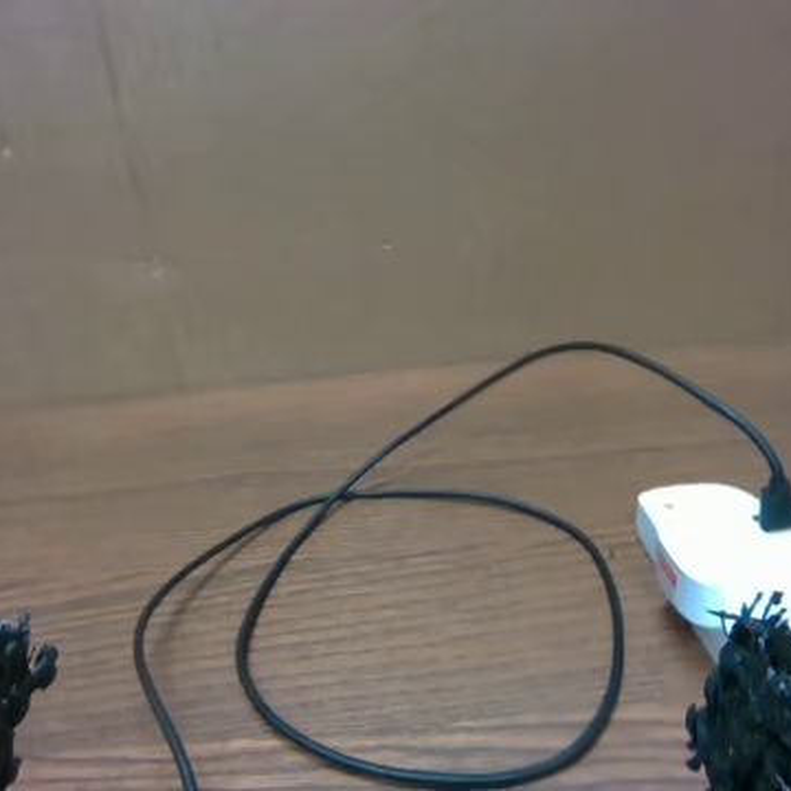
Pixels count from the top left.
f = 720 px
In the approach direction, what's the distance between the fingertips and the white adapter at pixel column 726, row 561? That'd be 16.8 cm.
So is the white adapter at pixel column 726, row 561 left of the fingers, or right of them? Right, no doubt.
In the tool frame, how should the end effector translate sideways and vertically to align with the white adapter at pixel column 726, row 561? It's 14.4 cm to the right and 11.5 cm down in the gripper's frame.
